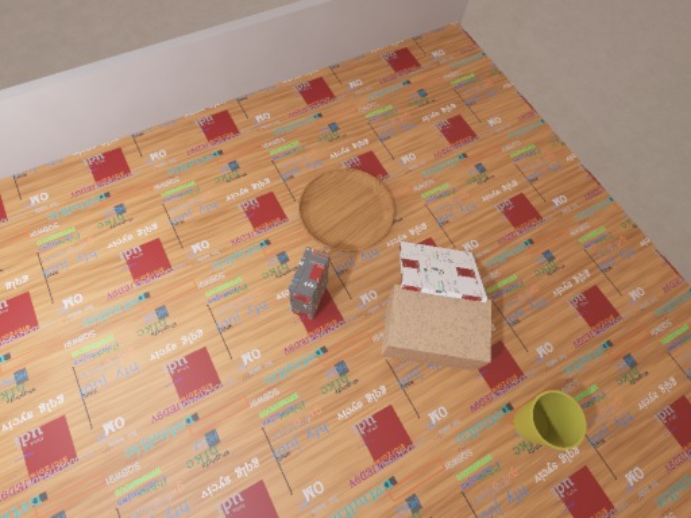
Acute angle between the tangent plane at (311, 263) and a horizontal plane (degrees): 0
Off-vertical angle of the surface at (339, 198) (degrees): 90
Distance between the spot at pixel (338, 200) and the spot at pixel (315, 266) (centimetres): 20
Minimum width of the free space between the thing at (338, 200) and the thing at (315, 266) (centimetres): 5
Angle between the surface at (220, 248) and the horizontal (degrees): 0
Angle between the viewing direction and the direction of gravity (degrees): 24
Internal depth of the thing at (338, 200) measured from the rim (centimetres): 1
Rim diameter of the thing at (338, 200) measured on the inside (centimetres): 15
